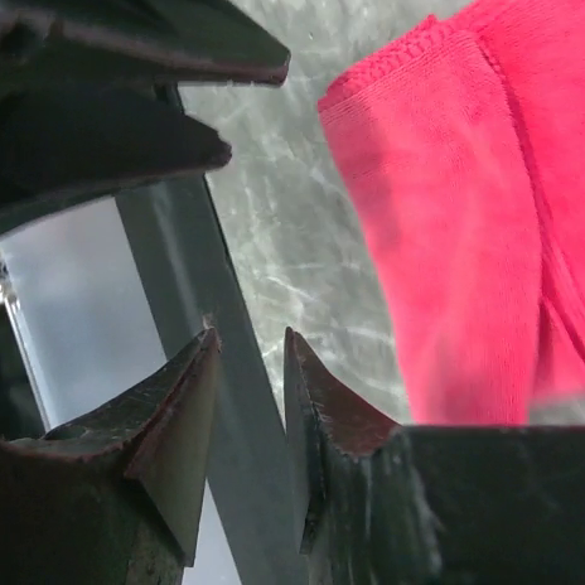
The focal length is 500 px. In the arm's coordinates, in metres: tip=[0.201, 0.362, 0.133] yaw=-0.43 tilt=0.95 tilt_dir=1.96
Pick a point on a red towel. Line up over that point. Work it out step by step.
Red towel: at (493, 140)
Where the gripper would land: (405, 281)
Gap right in the image ≈ 0.025 m
Gap up in the image ≈ 0.056 m
Image right, in the arm's axes = (cos(yaw), sin(yaw)) = (cos(-0.43), sin(-0.43)) = (0.909, -0.417)
Image up, in the arm's axes = (-sin(yaw), cos(yaw)) = (0.417, 0.909)
Move = gap right * image right + gap up * image up = 0.025 * (0.909, -0.417) + 0.056 * (0.417, 0.909) = (0.046, 0.040) m
New position = tip + move = (0.201, 0.362) + (0.046, 0.040) = (0.247, 0.402) m
Length of the move = sqrt(0.046^2 + 0.040^2) = 0.061 m
Lined up to begin with (within 0.02 m)? 0.061 >= 0.02, so no
